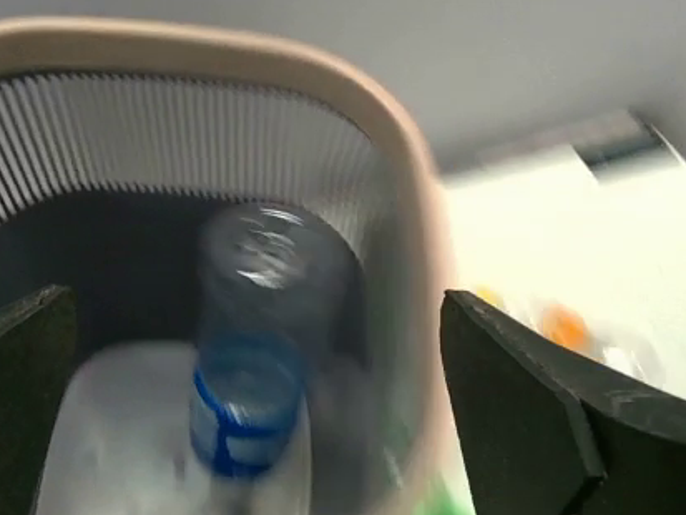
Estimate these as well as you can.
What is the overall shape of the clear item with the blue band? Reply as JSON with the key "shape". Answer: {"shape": "cylindrical"}
Tell me the distance between the camera and the blue label at column 246, row 384. (in mm) Answer: 393mm
Depth estimate for the bin at column 142, row 45, please. (in mm) Answer: 318mm
In this image, is the point at column 266, row 211 over 600mm away from the camera? Yes or no? Answer: no
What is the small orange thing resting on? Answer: The small orange thing is on a white surface.
How far does the bin at column 142, row 45 sit from the blue label at column 246, row 384, in mm? Answer: 203mm
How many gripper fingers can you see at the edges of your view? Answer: Two gripper fingers are visible.
